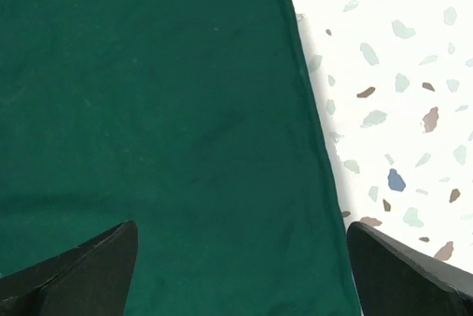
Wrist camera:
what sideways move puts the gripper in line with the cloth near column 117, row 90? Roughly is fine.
4 inches to the left
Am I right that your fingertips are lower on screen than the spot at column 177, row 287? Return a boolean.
False
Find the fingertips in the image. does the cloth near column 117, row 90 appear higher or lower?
Higher
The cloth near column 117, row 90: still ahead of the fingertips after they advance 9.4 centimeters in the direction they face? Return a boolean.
True
